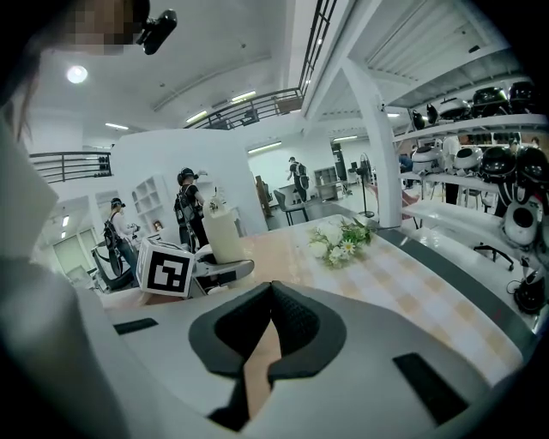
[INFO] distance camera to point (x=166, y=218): 8 feet
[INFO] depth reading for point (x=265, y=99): 11 feet
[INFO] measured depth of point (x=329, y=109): 9 feet
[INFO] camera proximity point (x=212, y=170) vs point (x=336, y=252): point (x=336, y=252)
